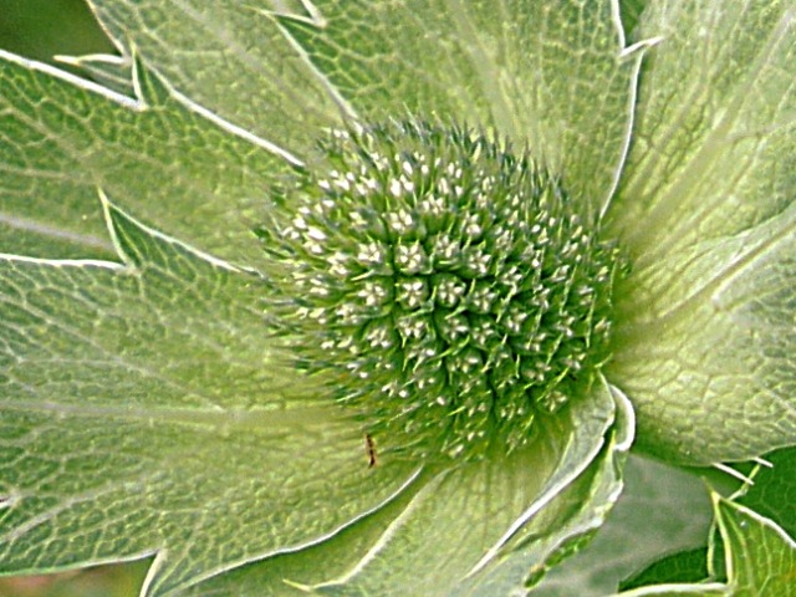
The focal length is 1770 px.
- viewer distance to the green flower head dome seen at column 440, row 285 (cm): 11.6
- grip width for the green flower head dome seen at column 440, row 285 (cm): 2.3
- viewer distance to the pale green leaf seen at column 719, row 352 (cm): 10.8
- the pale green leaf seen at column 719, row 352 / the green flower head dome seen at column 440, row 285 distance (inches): 0.7
